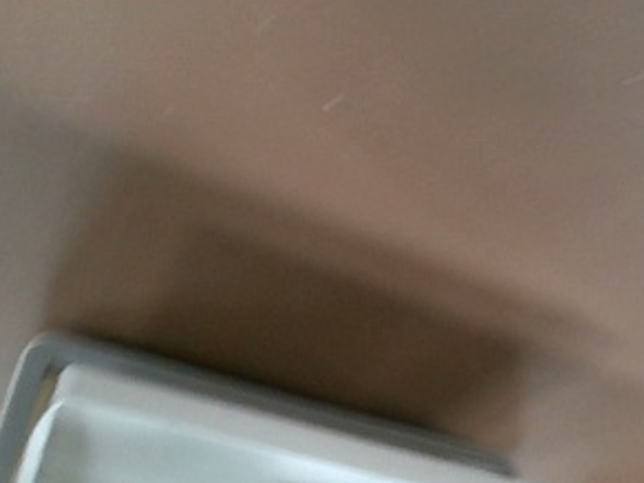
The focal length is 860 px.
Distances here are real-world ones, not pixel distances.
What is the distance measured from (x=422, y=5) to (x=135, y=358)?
10.57 inches

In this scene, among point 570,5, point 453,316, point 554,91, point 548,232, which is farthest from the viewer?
point 453,316

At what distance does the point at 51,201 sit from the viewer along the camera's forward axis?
0.36 m

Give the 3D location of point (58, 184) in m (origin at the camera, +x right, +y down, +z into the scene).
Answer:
(-0.103, -0.022, 0.348)

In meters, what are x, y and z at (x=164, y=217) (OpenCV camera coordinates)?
(-0.063, -0.009, 0.355)

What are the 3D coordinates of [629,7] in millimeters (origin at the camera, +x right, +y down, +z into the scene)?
(84, -64, 232)

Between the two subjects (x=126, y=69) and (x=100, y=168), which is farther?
(x=100, y=168)

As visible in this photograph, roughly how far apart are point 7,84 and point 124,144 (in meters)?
0.04

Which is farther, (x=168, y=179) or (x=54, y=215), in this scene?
(x=54, y=215)

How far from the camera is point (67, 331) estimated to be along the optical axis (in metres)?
0.46

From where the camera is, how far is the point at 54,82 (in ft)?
0.98

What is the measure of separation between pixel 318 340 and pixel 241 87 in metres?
0.17

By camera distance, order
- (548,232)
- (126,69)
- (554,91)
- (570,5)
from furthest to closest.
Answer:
(548,232)
(126,69)
(554,91)
(570,5)

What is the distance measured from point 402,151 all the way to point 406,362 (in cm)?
15.7

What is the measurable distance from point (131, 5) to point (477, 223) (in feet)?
0.47

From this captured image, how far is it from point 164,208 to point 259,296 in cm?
6.9

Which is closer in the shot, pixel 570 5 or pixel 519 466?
pixel 570 5

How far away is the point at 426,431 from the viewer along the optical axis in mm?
487

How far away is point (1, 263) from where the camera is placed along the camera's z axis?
408mm

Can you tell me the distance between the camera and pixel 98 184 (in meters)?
0.34

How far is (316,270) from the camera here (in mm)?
367

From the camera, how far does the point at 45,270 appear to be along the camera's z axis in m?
0.41

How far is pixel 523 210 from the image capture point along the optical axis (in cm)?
31.0
